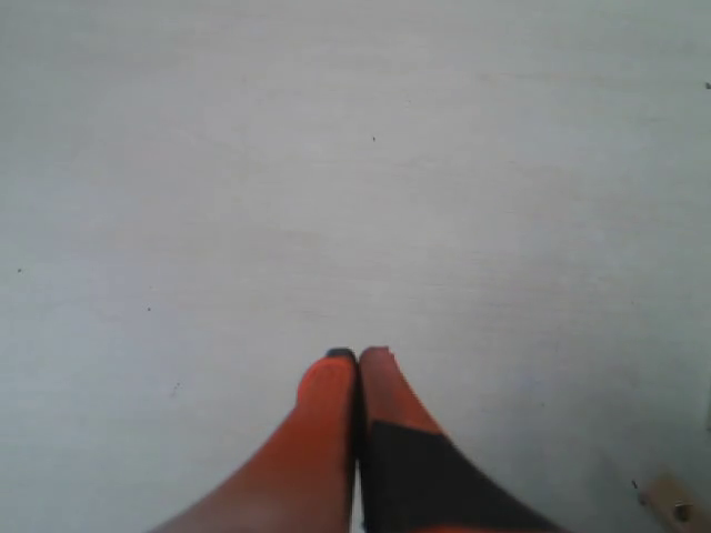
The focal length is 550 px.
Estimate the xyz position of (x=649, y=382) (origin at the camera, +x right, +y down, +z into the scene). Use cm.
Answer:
(16.4, 7.8, 30.7)

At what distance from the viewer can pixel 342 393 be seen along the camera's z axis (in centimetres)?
9.4

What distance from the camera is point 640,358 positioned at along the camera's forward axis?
0.310 meters

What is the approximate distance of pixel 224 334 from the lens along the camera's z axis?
10.90 inches

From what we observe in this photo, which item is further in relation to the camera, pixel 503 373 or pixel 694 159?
pixel 694 159

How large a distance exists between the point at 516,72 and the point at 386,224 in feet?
0.449

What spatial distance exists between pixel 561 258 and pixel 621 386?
0.252 ft

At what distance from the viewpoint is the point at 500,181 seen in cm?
32.7

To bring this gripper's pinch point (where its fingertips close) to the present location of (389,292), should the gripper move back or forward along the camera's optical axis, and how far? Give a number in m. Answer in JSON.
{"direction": "forward", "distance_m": 0.177}

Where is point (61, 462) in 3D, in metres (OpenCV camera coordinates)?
(-0.132, 0.100, 0.251)

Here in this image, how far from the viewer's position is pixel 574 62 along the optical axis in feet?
1.181

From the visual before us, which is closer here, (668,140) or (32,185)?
(32,185)

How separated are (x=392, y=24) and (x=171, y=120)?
0.488 ft

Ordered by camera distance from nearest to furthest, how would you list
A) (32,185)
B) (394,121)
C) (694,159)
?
(32,185)
(394,121)
(694,159)

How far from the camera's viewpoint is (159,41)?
31.6 centimetres

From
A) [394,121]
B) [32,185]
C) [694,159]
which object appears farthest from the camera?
[694,159]

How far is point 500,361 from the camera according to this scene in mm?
296

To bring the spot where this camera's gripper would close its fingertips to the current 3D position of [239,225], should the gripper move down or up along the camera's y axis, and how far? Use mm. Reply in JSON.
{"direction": "up", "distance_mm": 40}

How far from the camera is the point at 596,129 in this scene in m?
0.348

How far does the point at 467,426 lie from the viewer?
284 millimetres

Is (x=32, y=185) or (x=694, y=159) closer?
(x=32, y=185)

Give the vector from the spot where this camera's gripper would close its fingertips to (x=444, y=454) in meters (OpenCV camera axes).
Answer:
(0.011, -0.002, -0.043)

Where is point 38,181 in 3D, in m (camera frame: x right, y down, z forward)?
(-0.162, -0.031, 0.283)

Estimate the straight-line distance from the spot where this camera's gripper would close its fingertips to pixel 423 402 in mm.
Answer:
175

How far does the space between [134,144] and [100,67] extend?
0.166ft

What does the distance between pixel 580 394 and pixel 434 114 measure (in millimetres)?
179
